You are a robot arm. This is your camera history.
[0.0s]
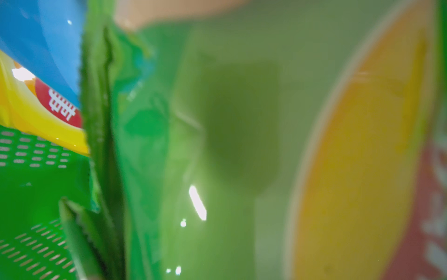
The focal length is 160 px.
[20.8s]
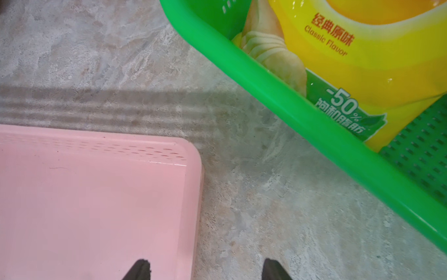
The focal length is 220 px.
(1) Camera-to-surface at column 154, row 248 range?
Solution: 22.1 cm
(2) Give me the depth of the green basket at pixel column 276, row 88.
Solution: 13.2 cm
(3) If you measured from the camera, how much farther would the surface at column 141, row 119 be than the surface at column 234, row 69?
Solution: 11.0 cm
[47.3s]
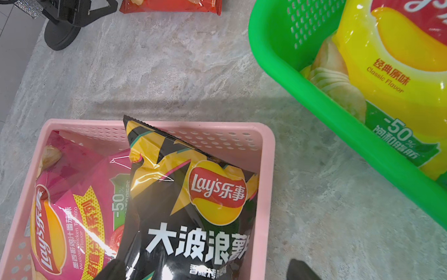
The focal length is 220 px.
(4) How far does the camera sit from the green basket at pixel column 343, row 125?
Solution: 17.3 cm
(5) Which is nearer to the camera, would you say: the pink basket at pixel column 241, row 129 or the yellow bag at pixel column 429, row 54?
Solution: the yellow bag
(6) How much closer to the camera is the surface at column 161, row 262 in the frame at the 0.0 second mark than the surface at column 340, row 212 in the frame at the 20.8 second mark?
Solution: 14.3 cm
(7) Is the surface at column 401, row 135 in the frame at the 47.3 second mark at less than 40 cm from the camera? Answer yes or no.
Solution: yes
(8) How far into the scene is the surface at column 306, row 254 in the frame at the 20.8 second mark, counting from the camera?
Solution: 20.5 cm
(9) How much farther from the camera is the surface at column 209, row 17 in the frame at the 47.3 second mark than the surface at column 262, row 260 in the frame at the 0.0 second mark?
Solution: 29.6 cm
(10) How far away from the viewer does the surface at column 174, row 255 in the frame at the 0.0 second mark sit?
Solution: 6.8 cm
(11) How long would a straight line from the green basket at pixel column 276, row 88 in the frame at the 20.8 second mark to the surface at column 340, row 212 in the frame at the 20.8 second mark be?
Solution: 13.8 cm
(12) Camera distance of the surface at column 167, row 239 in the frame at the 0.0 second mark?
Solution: 6.1 cm
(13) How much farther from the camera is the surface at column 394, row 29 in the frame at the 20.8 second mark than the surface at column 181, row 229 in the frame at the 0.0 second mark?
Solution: 5.4 cm
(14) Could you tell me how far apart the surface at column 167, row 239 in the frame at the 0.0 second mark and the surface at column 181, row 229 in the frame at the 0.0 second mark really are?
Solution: 0.6 cm
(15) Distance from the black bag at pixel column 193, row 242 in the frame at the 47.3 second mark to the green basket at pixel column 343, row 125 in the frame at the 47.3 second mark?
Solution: 14.2 cm
